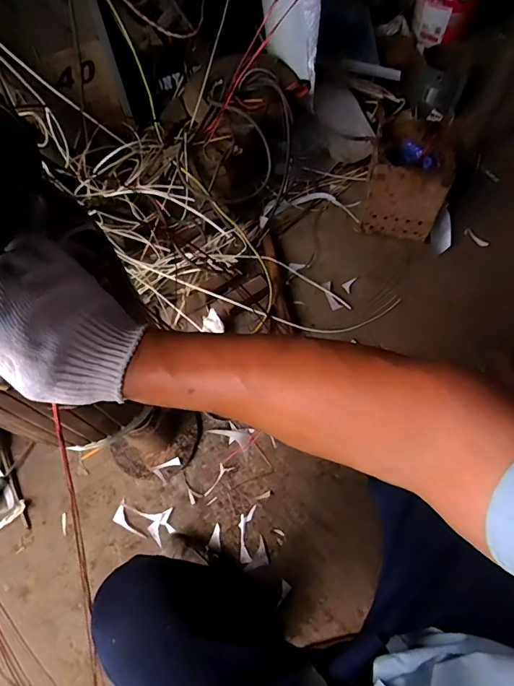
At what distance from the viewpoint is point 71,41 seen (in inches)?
40.43

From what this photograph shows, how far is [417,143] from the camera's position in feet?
3.572

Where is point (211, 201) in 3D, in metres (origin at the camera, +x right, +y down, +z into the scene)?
(-0.115, -0.362, 1.098)

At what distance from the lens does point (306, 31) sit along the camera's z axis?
109.6cm

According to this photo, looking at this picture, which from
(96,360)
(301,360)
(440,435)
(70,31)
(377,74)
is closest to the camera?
(440,435)

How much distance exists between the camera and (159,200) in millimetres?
1123

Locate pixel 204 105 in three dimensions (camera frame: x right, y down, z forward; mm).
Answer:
(-136, -614, 1115)

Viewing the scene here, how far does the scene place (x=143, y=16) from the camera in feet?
3.395

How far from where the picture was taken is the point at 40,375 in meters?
0.317

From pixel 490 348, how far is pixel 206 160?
0.825 m

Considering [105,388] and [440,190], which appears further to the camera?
[440,190]

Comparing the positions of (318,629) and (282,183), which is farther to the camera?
(282,183)

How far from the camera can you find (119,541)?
893mm

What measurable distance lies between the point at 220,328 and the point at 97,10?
0.802m

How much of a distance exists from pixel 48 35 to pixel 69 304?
40.42 inches

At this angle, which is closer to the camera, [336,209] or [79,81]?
[79,81]

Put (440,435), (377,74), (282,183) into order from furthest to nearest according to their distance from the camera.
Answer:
(377,74)
(282,183)
(440,435)

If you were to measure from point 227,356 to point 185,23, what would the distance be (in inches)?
42.69

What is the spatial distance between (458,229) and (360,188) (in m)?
0.293

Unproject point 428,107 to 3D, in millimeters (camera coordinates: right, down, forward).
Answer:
(547, -749, 1374)

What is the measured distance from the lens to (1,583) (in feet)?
2.843

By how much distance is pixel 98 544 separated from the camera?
35.08 inches

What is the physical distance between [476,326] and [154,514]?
83.9cm
